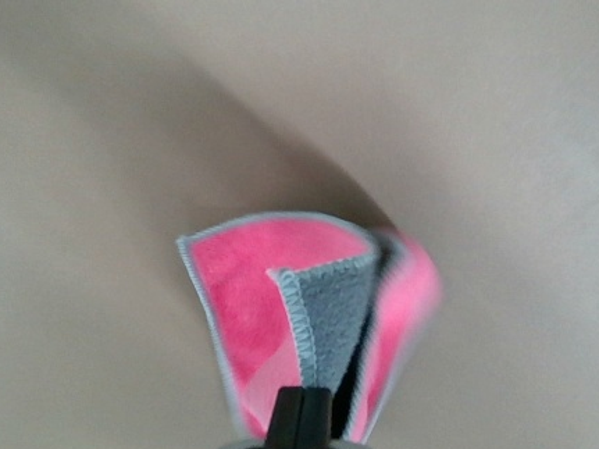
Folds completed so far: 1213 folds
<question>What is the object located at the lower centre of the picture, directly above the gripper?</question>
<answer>A folded cloth</answer>
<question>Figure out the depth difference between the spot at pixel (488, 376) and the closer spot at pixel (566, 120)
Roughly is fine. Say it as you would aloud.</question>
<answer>Eight centimetres</answer>
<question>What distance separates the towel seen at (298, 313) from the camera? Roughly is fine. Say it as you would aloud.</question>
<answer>Seventeen centimetres</answer>
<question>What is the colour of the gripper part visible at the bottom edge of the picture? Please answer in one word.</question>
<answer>Black</answer>
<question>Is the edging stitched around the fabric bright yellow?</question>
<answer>No, the stitched edging is grey.</answer>
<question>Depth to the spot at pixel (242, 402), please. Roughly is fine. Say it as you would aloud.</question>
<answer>Thirty-five centimetres</answer>
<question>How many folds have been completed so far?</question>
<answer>1213 folds</answer>
